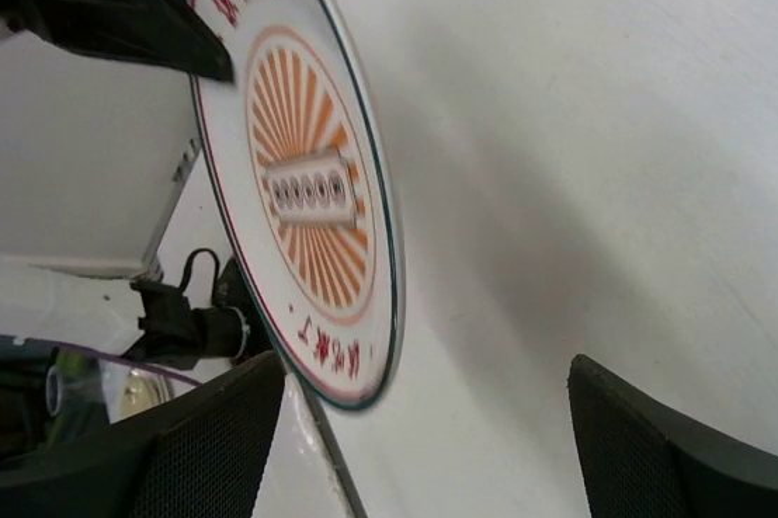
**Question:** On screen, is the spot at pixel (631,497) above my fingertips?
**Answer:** no

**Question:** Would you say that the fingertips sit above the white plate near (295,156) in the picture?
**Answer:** no

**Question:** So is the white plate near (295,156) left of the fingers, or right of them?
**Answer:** left

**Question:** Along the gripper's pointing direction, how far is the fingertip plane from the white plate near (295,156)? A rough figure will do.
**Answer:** about 0.10 meters

